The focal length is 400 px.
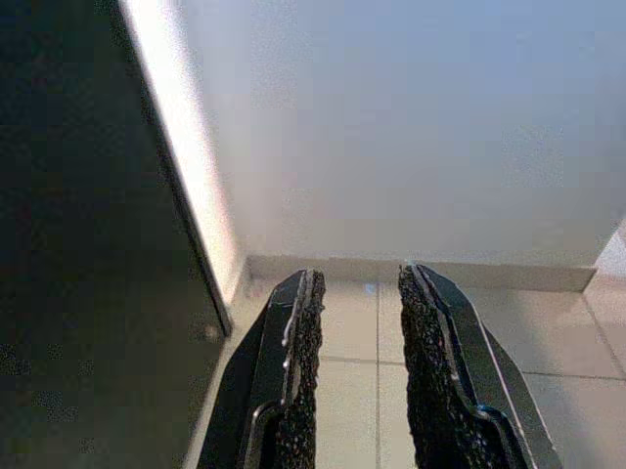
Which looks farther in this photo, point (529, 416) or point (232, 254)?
point (232, 254)

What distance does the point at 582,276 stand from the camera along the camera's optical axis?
100.4 centimetres

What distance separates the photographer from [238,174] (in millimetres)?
907

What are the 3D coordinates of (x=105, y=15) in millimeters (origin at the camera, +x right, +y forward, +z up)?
(-273, 514, 284)

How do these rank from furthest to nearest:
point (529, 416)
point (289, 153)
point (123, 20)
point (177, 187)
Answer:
point (289, 153)
point (177, 187)
point (123, 20)
point (529, 416)

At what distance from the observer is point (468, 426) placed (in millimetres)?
63

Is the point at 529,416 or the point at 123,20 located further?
the point at 123,20

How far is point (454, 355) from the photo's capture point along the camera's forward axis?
72 mm

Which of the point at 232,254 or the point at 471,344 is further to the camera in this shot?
the point at 232,254

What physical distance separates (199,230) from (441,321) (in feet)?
2.498

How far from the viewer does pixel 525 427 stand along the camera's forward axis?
0.204ft

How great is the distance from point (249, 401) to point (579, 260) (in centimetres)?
113.5

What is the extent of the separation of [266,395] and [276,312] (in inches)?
0.79

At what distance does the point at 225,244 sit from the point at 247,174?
17.8 cm

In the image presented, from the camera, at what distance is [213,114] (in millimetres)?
822

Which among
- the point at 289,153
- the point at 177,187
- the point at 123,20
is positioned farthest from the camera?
the point at 289,153

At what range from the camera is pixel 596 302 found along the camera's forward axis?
100.9 cm

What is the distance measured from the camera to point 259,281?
109.3 centimetres

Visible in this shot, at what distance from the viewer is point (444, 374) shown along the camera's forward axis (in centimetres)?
7.1

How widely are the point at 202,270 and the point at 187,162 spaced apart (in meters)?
0.222

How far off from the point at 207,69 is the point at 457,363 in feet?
2.639

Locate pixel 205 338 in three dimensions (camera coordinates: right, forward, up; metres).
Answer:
(-0.235, 0.852, -0.227)

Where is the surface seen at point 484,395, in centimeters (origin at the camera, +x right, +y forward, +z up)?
(2.8, 6.4, -2.7)
